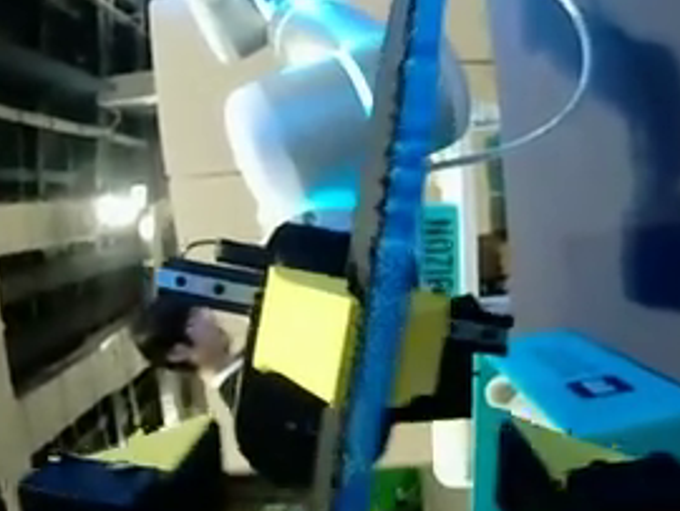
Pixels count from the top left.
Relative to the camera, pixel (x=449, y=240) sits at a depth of 1.79 m.
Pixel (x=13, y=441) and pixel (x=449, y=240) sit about 5.11 m from each other.
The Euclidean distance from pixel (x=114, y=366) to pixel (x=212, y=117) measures 5.23 m.
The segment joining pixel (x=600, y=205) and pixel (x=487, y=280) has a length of 1.28 m.
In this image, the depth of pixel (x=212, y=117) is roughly 2.21 m.
